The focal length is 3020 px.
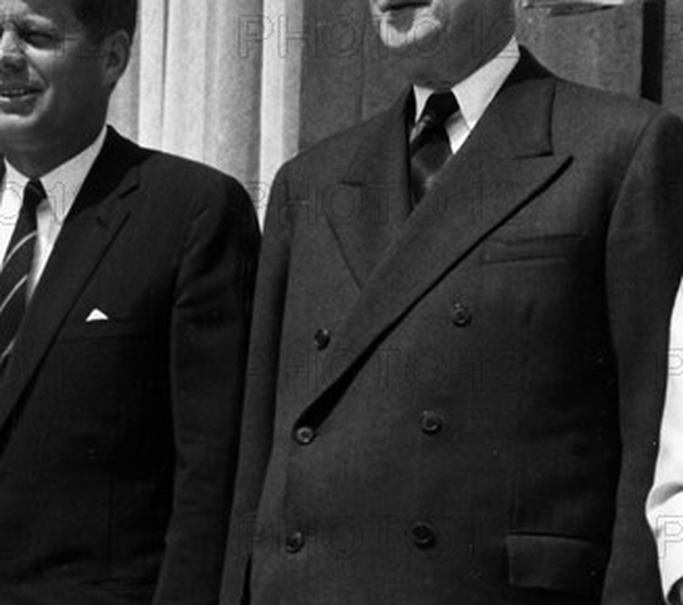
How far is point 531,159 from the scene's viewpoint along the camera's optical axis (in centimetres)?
458

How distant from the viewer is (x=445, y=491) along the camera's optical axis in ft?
14.3

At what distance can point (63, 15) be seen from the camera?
17.1 ft

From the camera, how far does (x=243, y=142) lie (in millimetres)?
7372

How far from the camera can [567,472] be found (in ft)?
14.4

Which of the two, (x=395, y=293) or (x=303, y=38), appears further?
(x=303, y=38)

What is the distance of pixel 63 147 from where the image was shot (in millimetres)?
5198

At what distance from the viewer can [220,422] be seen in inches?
192

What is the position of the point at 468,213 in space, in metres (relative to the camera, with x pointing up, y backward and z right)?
(0.13, -4.55, 0.19)

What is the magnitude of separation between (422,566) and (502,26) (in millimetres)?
924

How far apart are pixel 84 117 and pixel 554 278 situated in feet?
3.61

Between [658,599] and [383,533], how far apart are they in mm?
413

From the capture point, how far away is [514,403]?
173 inches

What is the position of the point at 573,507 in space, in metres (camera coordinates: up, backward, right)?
(-0.30, -4.37, 0.34)

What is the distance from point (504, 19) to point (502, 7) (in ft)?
0.07

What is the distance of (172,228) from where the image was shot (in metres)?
5.03

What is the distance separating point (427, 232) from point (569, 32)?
3095 mm

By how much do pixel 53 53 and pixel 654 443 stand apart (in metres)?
1.41

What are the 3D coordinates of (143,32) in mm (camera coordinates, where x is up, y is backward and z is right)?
(669, -7530, -490)

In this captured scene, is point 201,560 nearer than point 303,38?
Yes

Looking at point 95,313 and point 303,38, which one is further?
point 303,38
